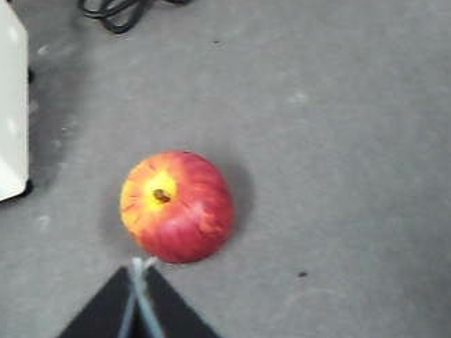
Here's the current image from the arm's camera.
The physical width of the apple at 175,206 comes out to 7.6 cm.
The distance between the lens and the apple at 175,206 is 39.1 cm.
